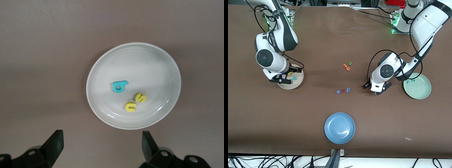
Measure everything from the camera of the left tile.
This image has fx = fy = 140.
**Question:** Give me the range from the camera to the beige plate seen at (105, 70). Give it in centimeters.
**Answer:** 28.5

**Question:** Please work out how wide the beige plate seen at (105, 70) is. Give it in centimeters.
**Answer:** 19.7

